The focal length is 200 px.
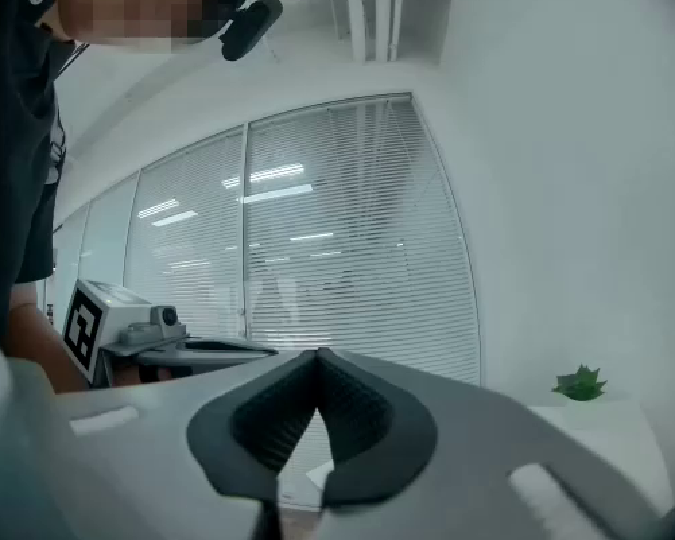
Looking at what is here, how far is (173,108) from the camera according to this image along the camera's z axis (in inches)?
50.20

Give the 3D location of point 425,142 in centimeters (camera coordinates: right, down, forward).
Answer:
(51.7, -71.5, 99.8)

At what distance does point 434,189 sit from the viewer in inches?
38.25

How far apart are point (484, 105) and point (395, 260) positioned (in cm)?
106.0

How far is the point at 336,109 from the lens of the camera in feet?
3.503

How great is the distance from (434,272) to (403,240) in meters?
0.213

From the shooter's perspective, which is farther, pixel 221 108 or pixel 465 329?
pixel 221 108

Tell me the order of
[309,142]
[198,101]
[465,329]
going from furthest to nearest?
[198,101]
[309,142]
[465,329]

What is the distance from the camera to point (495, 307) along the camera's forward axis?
0.863 m

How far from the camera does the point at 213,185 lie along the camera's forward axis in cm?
110.5

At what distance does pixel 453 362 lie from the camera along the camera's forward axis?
35.07 inches

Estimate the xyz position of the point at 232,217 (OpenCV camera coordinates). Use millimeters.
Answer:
(-607, -298, 1060)

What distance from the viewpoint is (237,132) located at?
1127mm

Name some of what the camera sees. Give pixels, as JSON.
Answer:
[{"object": "plant", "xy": [580, 384]}]

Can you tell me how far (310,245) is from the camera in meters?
1.005

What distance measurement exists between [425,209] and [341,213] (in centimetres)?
42.4

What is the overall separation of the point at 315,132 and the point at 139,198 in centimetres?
160.0

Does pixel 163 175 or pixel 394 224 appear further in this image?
pixel 163 175
